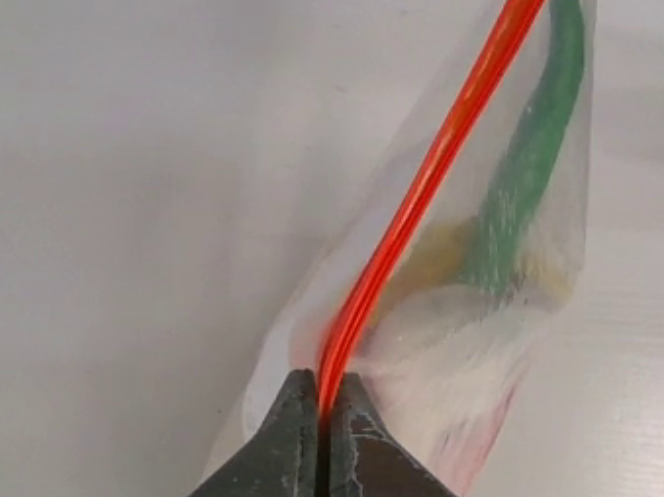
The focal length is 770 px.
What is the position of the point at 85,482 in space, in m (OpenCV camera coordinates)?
(-0.123, 0.117, 0.373)

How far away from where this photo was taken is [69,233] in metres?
0.431

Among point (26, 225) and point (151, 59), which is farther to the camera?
point (151, 59)

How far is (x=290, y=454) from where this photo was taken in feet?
0.323

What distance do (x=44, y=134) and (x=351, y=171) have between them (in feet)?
0.607

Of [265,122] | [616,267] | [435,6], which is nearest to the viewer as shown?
[616,267]

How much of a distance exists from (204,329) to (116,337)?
47 mm

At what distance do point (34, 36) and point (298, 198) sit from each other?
0.679 feet

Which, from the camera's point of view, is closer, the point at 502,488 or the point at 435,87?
the point at 502,488

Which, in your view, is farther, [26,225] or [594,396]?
[26,225]

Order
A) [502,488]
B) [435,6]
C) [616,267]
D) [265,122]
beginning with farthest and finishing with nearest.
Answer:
[435,6] > [265,122] > [616,267] > [502,488]

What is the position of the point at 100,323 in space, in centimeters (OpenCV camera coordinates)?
(-12.4, 4.1, 40.9)

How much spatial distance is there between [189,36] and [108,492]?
0.922 ft

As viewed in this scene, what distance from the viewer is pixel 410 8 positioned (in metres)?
0.496

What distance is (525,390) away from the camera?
1.281 ft

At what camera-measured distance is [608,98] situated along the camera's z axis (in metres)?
0.466

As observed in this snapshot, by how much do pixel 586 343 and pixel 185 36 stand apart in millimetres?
305

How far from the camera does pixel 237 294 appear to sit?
0.415 meters

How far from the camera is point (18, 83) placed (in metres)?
0.476

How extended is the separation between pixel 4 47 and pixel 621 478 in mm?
440

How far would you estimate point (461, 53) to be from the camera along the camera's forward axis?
0.479m

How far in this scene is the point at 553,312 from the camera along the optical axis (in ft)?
1.326

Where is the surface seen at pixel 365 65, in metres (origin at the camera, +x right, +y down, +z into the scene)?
(0.021, -0.112, 0.478)
